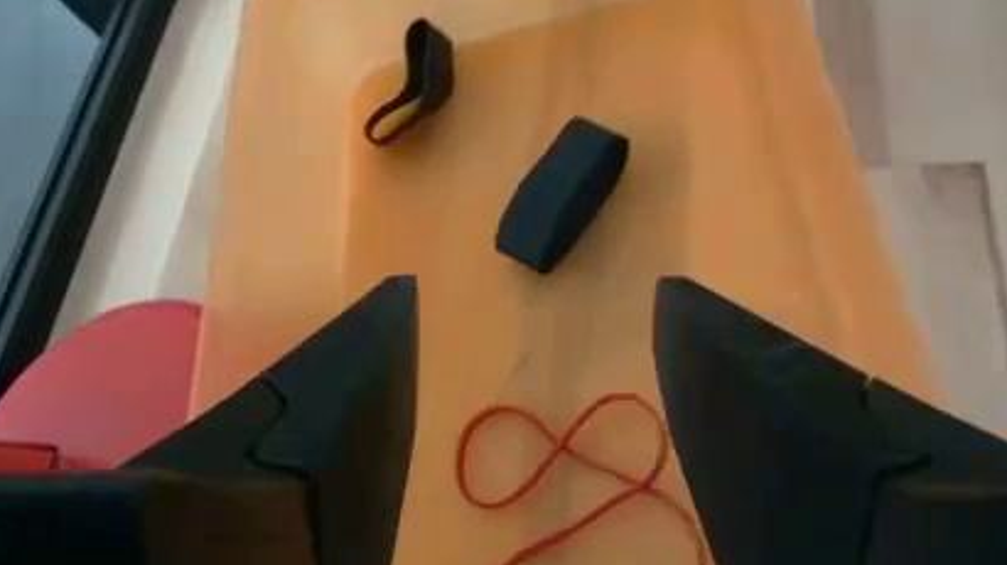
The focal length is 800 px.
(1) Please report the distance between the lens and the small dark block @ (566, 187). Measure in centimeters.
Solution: 26 cm
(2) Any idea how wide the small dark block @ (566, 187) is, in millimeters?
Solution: 26 mm
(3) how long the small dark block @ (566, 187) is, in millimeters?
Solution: 52 mm
